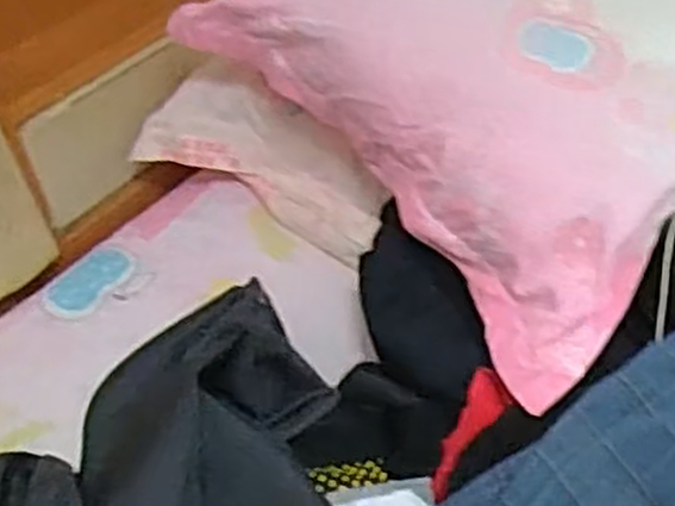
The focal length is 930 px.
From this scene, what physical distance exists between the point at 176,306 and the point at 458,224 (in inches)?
12.53

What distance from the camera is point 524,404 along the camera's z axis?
0.655 metres

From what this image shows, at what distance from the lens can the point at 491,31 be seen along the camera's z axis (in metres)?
0.720

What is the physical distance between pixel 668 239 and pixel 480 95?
187 mm

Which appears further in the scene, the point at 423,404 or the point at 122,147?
the point at 122,147

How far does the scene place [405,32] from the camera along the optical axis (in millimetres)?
727

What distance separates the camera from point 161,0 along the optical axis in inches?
42.21

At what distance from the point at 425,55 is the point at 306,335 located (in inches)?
12.52

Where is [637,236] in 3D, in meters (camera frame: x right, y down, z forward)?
(0.221, -0.012, 0.660)

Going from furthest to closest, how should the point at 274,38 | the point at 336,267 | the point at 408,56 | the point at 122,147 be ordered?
the point at 122,147
the point at 336,267
the point at 274,38
the point at 408,56

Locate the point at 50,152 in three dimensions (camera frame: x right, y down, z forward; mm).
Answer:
(-260, -94, 924)

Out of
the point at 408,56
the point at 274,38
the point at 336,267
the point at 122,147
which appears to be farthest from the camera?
the point at 122,147

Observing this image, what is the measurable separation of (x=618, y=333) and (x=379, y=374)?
20.7cm

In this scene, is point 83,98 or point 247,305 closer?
point 247,305

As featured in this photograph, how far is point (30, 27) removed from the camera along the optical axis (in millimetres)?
961

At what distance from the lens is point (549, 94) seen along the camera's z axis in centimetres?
68.3

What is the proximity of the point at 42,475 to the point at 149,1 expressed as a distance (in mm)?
594

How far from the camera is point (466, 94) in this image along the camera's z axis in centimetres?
69.5

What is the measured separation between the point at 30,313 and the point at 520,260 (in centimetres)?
46.5

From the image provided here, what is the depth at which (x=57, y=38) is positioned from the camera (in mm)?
988

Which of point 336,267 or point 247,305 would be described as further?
point 336,267

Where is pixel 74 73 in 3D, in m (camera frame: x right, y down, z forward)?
(-0.263, -0.185, 1.014)

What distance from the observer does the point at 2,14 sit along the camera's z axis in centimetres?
93.4
